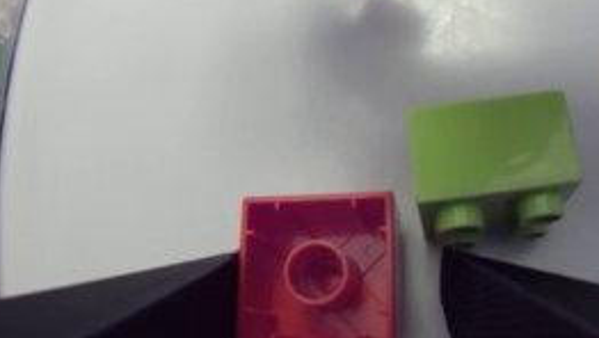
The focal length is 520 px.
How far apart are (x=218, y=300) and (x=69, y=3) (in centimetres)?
14.9

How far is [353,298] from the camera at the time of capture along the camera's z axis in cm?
10.5

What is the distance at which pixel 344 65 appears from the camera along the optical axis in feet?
0.461

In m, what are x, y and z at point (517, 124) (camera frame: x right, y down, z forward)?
(0.040, -0.008, 0.090)

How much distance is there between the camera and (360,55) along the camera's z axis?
14.0 centimetres

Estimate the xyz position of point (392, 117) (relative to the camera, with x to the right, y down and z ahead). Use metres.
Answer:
(0.024, -0.013, 0.132)

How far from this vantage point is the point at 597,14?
125mm

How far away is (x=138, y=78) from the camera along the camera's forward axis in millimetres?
159

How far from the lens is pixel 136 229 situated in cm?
14.1

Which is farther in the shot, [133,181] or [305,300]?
[133,181]

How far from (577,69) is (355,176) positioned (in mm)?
66

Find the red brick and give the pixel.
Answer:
(316,268)

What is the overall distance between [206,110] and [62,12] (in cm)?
8.7

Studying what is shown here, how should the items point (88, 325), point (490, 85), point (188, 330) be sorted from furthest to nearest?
point (490, 85) > point (188, 330) > point (88, 325)

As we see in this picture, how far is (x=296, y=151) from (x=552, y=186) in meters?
0.068

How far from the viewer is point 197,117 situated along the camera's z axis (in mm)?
147

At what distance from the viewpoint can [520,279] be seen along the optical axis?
7.4 centimetres

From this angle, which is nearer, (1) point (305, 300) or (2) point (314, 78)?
(1) point (305, 300)
